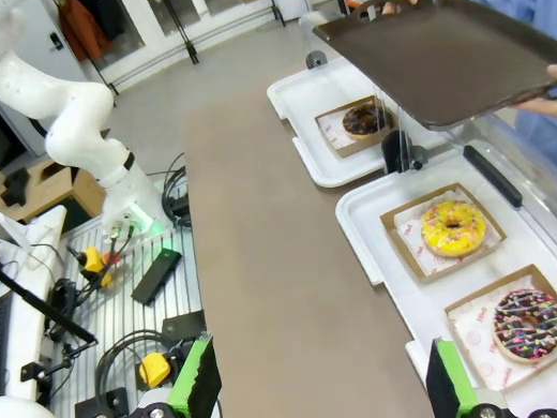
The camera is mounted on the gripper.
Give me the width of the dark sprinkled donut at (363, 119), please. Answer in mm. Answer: 89
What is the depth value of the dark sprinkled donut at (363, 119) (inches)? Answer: 29.3
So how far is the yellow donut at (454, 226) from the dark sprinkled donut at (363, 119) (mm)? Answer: 324
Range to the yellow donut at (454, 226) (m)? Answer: 0.527
